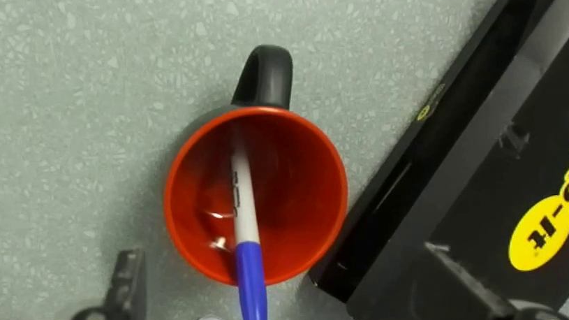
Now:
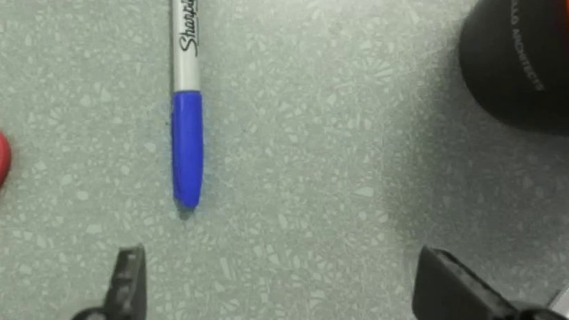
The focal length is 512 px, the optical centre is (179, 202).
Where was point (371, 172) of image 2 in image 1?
[96, 222]
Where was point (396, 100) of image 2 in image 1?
[123, 177]
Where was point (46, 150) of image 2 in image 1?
out of view
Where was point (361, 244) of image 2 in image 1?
[80, 268]
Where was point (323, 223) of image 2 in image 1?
[56, 249]
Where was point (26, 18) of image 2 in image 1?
out of view
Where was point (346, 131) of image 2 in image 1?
[84, 190]
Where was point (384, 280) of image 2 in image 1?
[90, 293]
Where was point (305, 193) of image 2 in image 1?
[47, 227]
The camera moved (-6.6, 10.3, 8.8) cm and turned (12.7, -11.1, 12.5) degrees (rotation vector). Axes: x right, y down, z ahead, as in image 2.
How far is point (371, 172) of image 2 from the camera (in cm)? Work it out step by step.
Same point in image 1: (96, 222)
Lens distortion: small
Without the rotation = (96, 222) rotated by (-12.7, 11.1, -12.5) degrees = (213, 344)
Disparity in y = 344 - 172 = 172 px
Pixels from centre = 344 - 202 = 142 px
Depth = (focal length · move down - pixels from centre · move ahead) / disparity = (512 · 10.3 - 142 · 8.8) / 172 = (5273.6 - 1249.6) / 172 = 4024 / 172 = 23.4 cm
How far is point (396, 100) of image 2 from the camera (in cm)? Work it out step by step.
Same point in image 1: (123, 177)
Lens distortion: small
Without the rotation = (123, 177) rotated by (-12.7, 11.1, -12.5) degrees = (230, 293)
Disparity in y = 293 - 100 = 193 px
Pixels from centre = 293 - 202 = 91 px
Depth = (focal length · move down - pixels from centre · move ahead) / disparity = (512 · 10.3 - 91 · 8.8) / 193 = (5273.6 - 800.8) / 193 = 4472.8 / 193 = 23.2 cm
